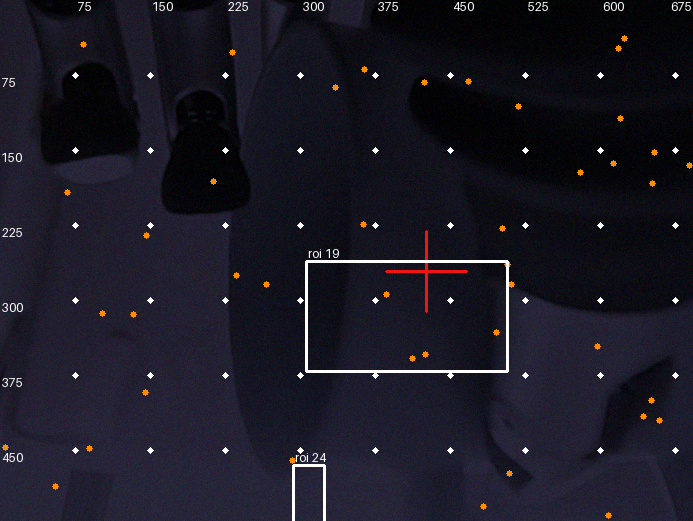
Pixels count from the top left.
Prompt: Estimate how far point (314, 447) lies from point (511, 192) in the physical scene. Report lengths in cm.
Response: 5.5

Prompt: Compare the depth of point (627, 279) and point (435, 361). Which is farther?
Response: point (435, 361)

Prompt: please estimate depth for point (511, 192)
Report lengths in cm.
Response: 7.3

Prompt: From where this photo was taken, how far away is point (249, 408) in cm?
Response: 15.6

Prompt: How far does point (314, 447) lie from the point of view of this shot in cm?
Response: 10.3

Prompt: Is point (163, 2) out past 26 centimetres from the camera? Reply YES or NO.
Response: NO

